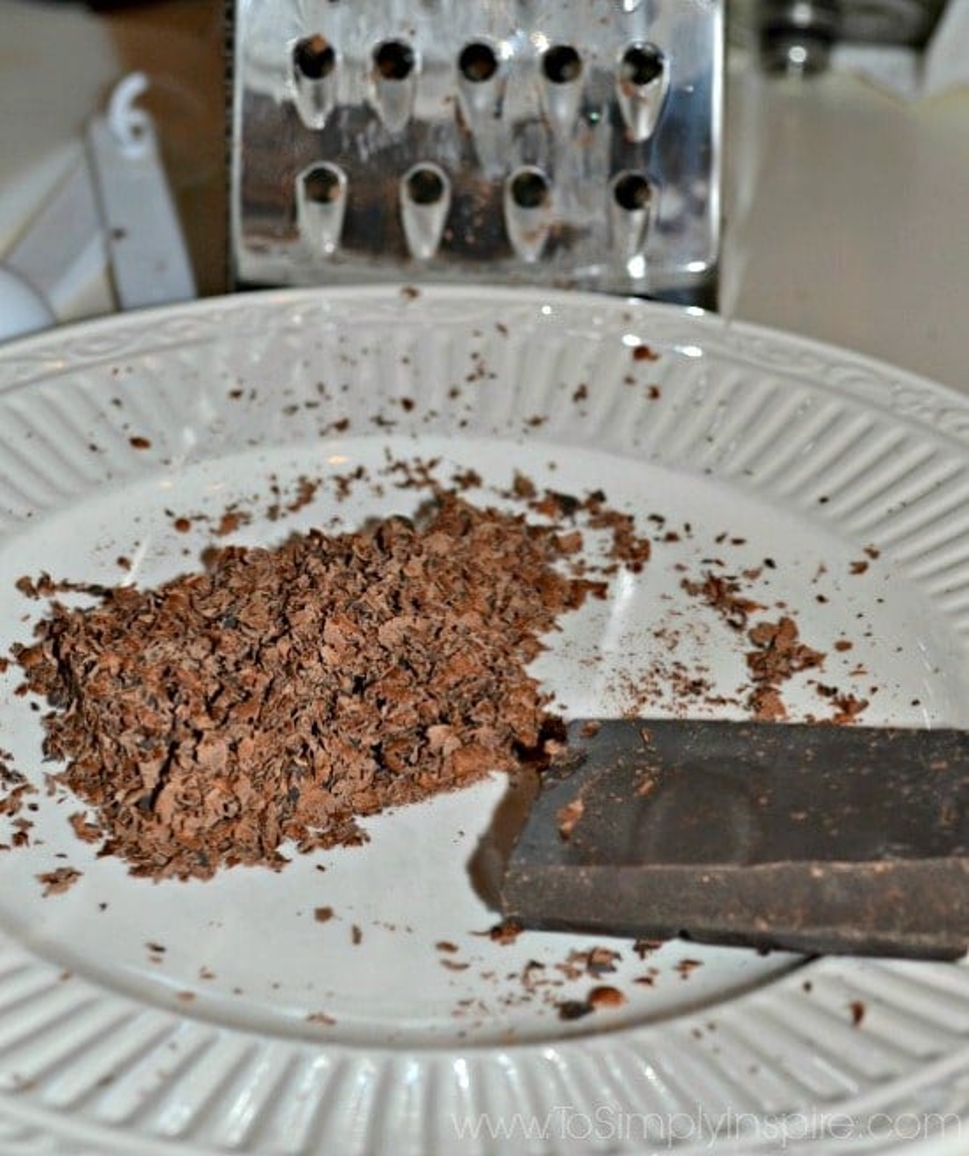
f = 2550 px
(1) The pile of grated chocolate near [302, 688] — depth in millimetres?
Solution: 433 millimeters
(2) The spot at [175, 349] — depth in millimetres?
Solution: 528 millimeters
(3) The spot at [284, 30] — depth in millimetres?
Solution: 536 millimeters
